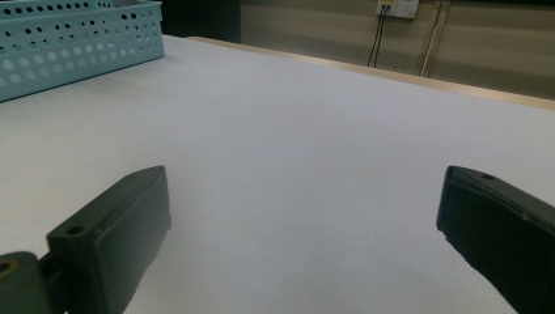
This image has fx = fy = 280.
Estimate how far from the lens the basket is. Roughly is fine. If it isn't there, say n/a.
=> 35cm.
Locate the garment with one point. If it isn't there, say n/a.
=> n/a
At which pixel can you see the bare white tabletop, and how far away, in cm? If it isn't there, say n/a.
=> (295,151), 25cm
